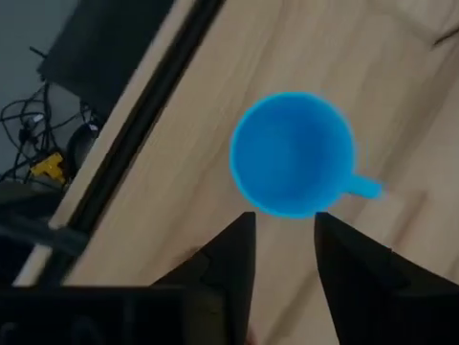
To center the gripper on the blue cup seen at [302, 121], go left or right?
right
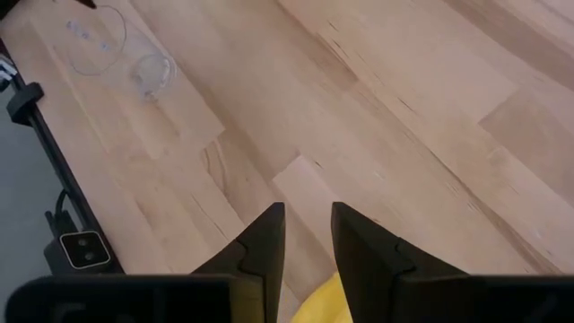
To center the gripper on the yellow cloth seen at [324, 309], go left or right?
right
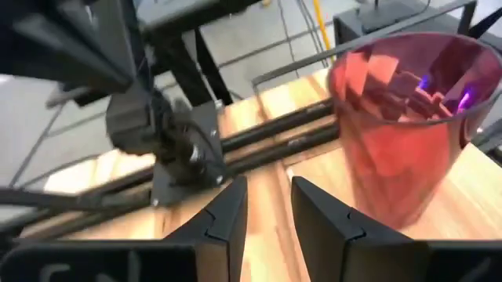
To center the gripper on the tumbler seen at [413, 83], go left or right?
right
